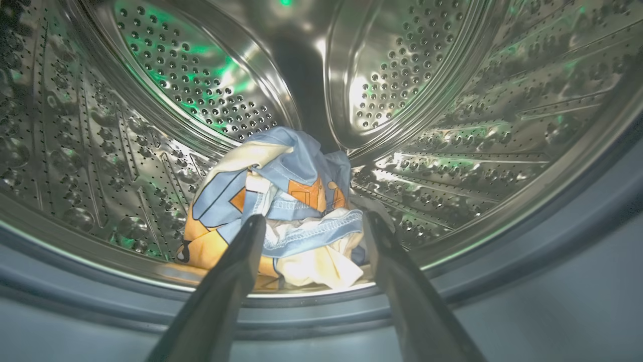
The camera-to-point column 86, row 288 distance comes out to 153 millimetres.
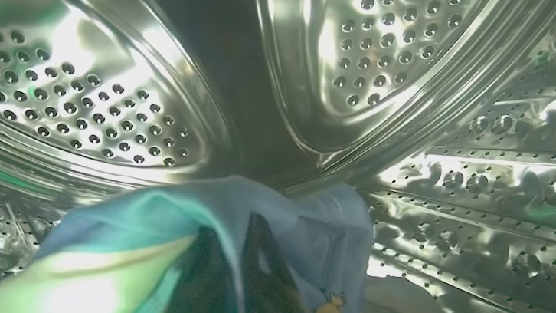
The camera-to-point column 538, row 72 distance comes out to 236 millimetres.
